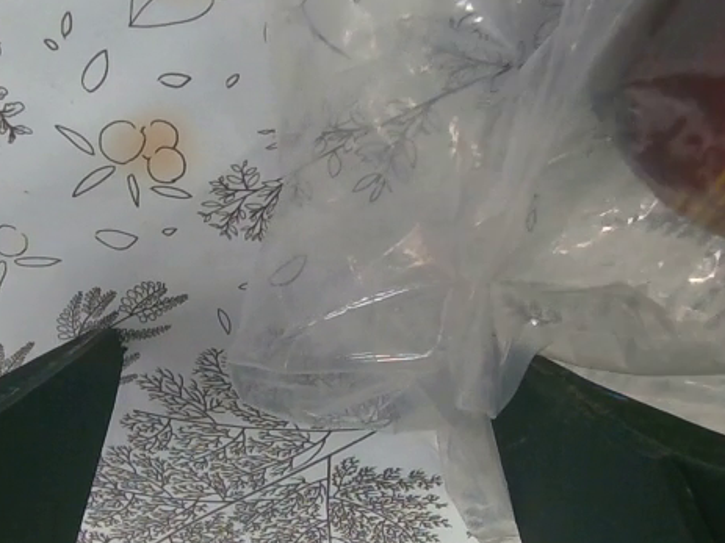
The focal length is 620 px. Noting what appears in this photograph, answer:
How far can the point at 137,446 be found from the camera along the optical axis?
16.5 centimetres

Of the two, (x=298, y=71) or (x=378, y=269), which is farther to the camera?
(x=378, y=269)

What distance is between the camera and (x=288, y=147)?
0.404 ft

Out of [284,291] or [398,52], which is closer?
[398,52]

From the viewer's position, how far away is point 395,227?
0.14m

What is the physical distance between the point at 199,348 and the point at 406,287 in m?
0.05

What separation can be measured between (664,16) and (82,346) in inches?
5.10

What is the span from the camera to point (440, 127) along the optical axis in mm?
124

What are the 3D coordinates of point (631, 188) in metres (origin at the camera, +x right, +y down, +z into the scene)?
(0.056, -0.017, 0.133)

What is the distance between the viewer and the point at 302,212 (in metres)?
0.13

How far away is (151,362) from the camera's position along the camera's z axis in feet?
0.49

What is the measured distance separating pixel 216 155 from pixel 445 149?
46mm

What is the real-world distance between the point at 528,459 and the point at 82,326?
0.10m

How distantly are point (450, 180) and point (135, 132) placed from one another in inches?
2.55

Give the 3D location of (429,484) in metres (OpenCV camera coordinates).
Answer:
(0.019, 0.062, 0.181)

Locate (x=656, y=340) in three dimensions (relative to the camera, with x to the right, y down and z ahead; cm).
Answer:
(7.1, 1.7, 15.5)

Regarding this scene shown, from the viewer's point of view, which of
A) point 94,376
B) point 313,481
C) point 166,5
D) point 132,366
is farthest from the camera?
point 313,481

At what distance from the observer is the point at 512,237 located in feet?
0.45

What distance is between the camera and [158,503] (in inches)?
7.02

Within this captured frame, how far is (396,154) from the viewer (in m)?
0.13

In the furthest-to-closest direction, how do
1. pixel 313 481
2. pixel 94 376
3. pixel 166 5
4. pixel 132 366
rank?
pixel 313 481 → pixel 132 366 → pixel 94 376 → pixel 166 5

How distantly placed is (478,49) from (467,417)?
9.6 cm
